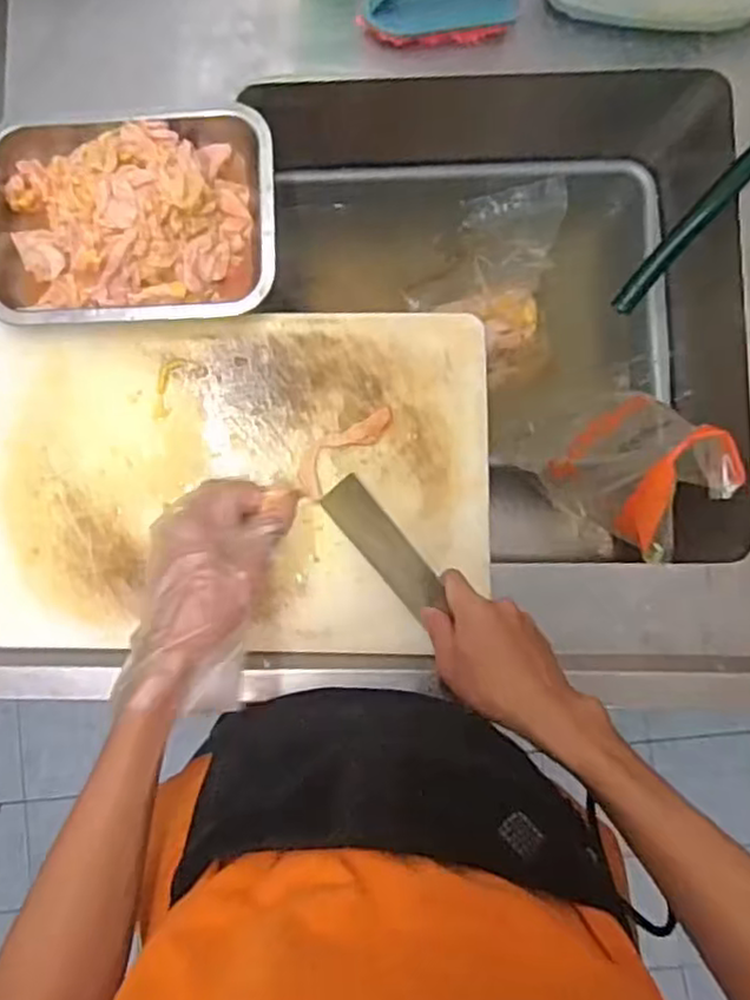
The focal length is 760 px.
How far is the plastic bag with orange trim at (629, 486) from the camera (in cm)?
69.1
